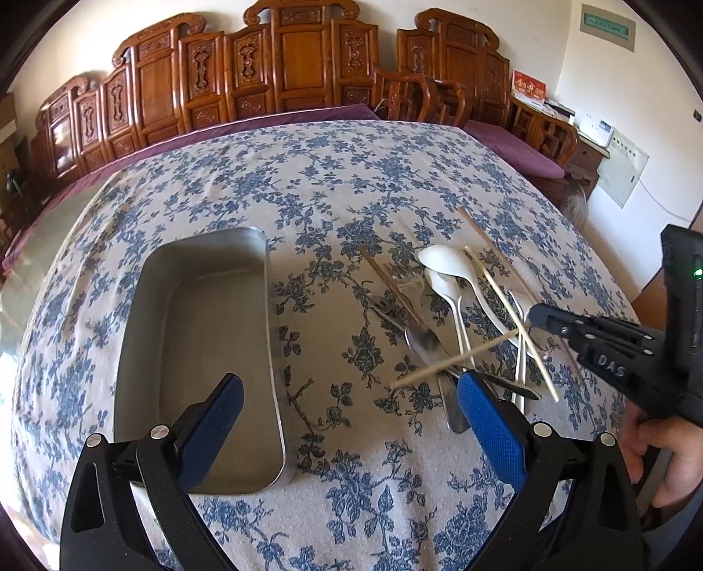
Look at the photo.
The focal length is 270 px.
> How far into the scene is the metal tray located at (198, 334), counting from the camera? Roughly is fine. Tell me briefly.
The depth is 21 cm.
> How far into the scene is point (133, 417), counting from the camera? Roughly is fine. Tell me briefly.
The depth is 13 cm.
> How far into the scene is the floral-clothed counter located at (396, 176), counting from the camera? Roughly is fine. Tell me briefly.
The depth is 39 cm.
